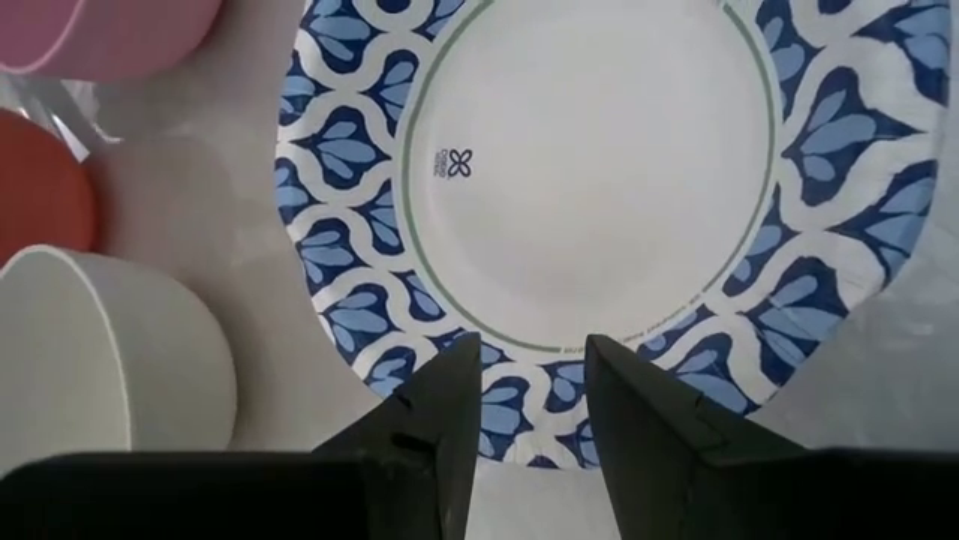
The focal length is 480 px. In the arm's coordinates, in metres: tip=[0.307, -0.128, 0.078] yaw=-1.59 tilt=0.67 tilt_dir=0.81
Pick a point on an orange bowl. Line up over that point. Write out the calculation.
Orange bowl: pixel (48, 215)
Spot straight below the gripper: (610, 337)
Offset right in the image ≈ -0.324 m
Offset up in the image ≈ 0.066 m
Image right, in the arm's axes = (cos(yaw), sin(yaw)) = (cos(-1.59), sin(-1.59)) = (-0.019, -1.000)
Image up, in the arm's axes = (-sin(yaw), cos(yaw)) = (1.000, -0.019)
Move = offset right * image right + offset up * image up = -0.324 * (-0.019, -1.000) + 0.066 * (1.000, -0.019) = (0.072, 0.323) m
Goal = tip + move = (0.307, -0.128) + (0.072, 0.323) = (0.379, 0.195) m
Distance to move = sqrt(0.072^2 + 0.323^2) = 0.331 m
Lined up before moving (within 0.02 m)? 0.331 >= 0.02, so no
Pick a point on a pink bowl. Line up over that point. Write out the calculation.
Pink bowl: pixel (92, 39)
Spot straight below the gripper: (610, 337)
Offset right in the image ≈ -0.203 m
Offset up in the image ≈ 0.127 m
Image right, in the arm's axes = (cos(yaw), sin(yaw)) = (cos(-1.59), sin(-1.59)) = (-0.019, -1.000)
Image up, in the arm's axes = (-sin(yaw), cos(yaw)) = (1.000, -0.019)
Move = offset right * image right + offset up * image up = -0.203 * (-0.019, -1.000) + 0.127 * (1.000, -0.019) = (0.131, 0.201) m
Goal = tip + move = (0.307, -0.128) + (0.131, 0.201) = (0.438, 0.073) m
Distance to move = sqrt(0.131^2 + 0.201^2) = 0.240 m
Lined up before moving (within 0.02 m)? 0.240 >= 0.02, so no
